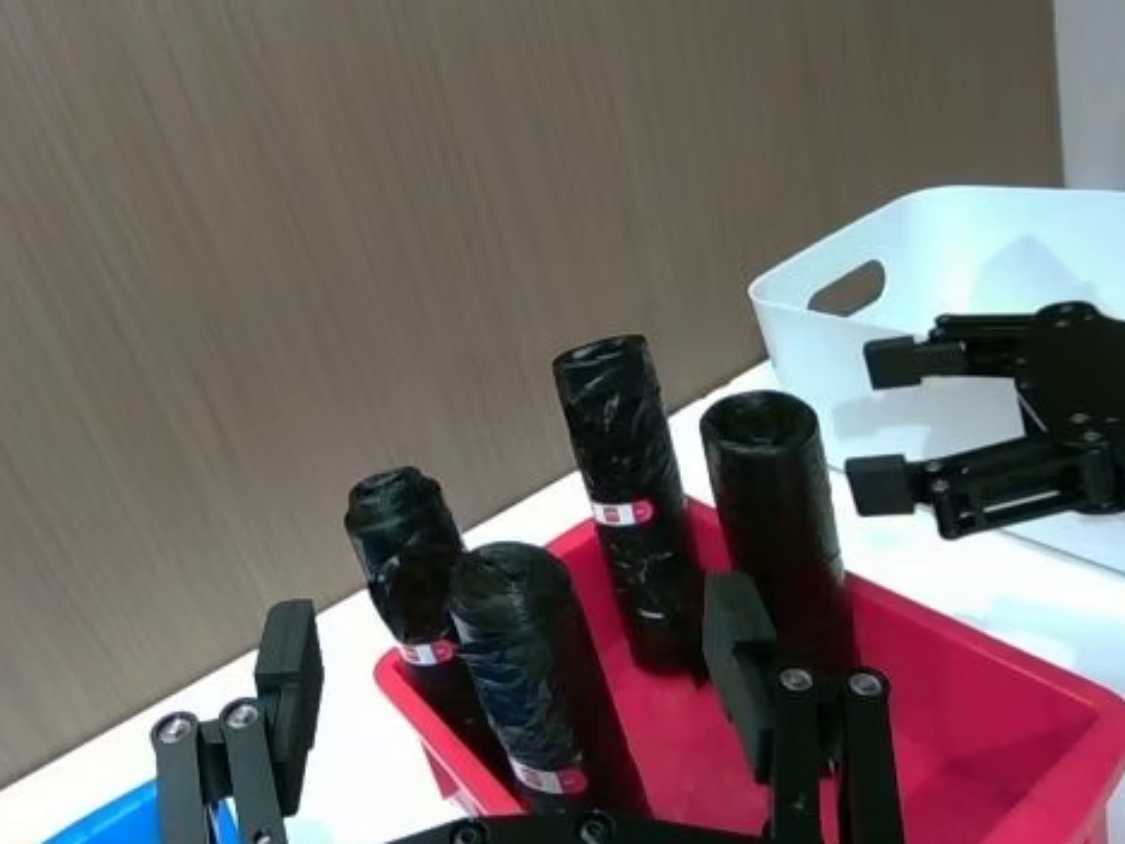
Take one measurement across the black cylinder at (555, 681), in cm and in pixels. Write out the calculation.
Real size ≈ 3.9 cm
Endpoints: (485, 706), (599, 667)
Size in pixels = √((599 - 485)² + (706 - 667)²) = 120 px
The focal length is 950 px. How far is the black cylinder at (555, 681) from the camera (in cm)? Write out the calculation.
Distance from the camera = focal length × real size / size in pixels = 950 × 3.9 / 120 = 30.9 cm
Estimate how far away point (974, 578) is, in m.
0.469
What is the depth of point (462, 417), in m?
0.628
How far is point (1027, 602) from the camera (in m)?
0.444
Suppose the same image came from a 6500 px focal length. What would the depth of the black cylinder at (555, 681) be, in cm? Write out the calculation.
Distance from the camera = focal length × real size / size in pixels = 6500 × 3.9 / 120 = 211.2 cm
